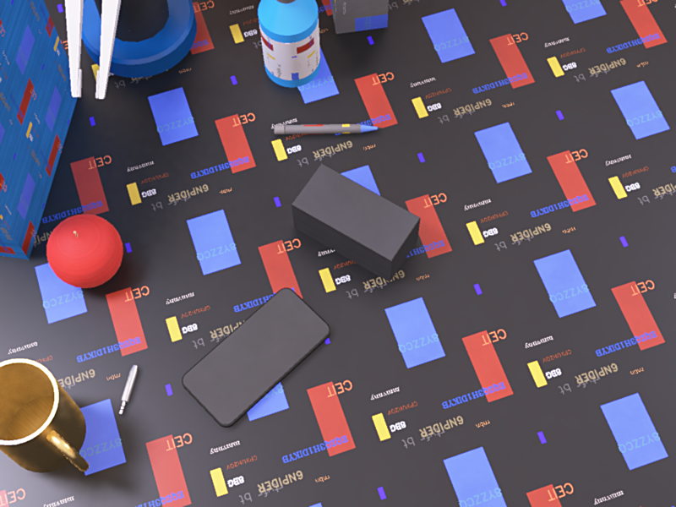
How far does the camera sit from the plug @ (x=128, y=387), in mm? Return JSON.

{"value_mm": 1091}

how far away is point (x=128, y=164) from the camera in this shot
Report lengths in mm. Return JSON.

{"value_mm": 1210}

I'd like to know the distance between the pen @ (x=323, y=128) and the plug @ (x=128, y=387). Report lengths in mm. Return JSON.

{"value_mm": 367}

